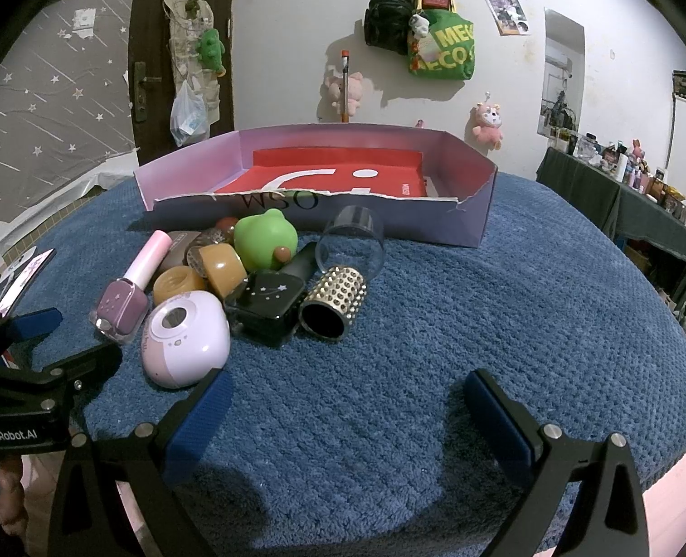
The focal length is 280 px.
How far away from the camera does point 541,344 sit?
12.2cm

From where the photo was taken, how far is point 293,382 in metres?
0.112

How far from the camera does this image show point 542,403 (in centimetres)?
9.4

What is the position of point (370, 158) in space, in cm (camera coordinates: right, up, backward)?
(3.8, 17.3, -37.4)

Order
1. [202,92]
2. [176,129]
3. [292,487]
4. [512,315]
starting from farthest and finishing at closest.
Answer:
1. [202,92]
2. [176,129]
3. [512,315]
4. [292,487]

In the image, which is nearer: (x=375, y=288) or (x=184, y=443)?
(x=184, y=443)

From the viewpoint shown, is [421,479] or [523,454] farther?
[421,479]

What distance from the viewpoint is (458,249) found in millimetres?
202

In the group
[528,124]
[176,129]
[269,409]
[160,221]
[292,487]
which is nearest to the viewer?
[292,487]

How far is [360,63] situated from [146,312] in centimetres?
151.8

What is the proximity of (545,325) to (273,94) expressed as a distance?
1.657 m

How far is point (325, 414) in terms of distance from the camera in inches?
3.94

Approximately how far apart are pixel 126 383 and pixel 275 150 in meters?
0.378

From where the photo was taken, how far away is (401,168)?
1.201ft

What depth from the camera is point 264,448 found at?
0.087 m

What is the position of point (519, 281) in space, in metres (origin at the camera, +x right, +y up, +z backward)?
(0.123, 0.000, -0.167)

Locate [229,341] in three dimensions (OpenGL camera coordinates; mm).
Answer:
(-52, -29, -118)

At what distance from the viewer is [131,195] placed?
1.255 ft

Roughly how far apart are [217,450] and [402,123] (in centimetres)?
155.0

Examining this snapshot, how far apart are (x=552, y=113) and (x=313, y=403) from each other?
183.3 cm

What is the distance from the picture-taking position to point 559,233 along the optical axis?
0.798 ft

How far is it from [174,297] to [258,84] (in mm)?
1642

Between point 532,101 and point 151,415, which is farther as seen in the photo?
point 532,101
